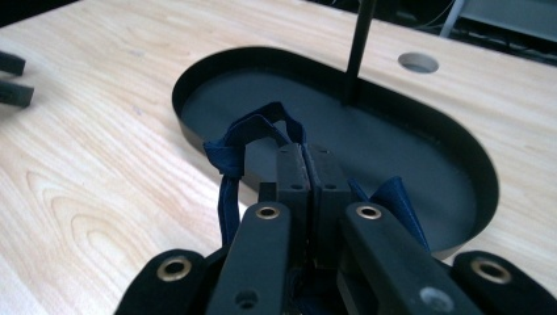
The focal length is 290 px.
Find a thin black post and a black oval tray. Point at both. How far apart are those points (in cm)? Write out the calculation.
Thin black post: pixel (357, 45), depth ≈ 24.7 cm
Black oval tray: pixel (421, 124), depth ≈ 26.6 cm
Gap in the image plane ≈ 9.2 cm
Depth gap = 26.6 - 24.7 = 1.9 cm
Distance = √(gap in the image plane² + depth gap²) = √(9.2² + 1.9²) = 9.4 cm
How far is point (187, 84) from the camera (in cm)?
30.7
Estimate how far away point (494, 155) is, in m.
0.260
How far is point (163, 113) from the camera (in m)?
0.300
